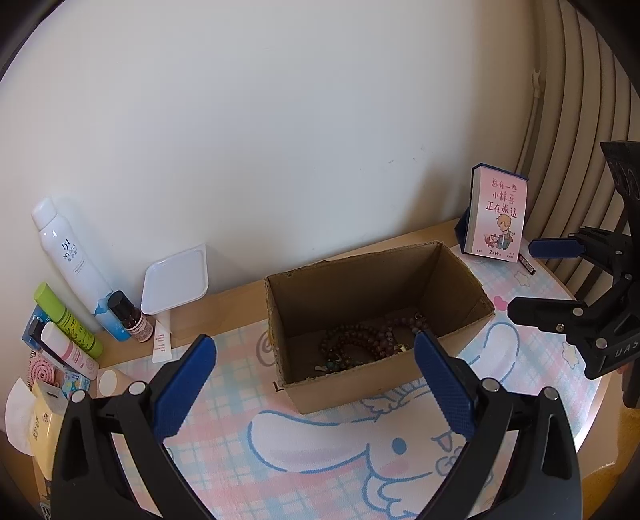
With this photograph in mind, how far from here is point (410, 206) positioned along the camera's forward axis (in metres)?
0.413

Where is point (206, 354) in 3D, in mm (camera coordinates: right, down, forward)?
(-48, 37, 95)

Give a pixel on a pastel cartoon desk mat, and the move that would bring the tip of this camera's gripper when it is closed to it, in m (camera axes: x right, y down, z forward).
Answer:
[320, 460], offset (0.005, 0.151, 0.054)

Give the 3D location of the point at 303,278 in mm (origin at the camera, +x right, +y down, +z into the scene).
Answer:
(-10, 8, 211)

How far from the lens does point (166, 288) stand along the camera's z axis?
25.8cm

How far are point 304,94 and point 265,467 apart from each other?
1.324 feet

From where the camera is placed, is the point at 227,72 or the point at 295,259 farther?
the point at 295,259

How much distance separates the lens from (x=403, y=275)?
242 millimetres

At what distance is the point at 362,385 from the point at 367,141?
30.0 centimetres

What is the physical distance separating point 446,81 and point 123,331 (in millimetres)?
636

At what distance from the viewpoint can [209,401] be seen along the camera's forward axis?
22.9cm

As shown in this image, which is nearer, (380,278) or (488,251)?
(380,278)

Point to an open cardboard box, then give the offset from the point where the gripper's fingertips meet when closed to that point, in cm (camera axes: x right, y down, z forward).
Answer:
(352, 390), offset (3.0, 6.5, 5.2)

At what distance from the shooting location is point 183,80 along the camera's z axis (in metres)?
0.172

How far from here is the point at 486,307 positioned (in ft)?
0.569

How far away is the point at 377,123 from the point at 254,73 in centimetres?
17.7

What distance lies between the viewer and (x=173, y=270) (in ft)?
0.920

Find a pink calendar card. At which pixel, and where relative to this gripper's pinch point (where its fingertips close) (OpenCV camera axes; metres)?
(498, 214), offset (0.299, -0.123, 0.183)

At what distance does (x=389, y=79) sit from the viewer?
0.817 ft

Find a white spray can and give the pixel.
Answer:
[68, 260]

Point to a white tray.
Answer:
[176,280]

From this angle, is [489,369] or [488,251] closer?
[489,369]
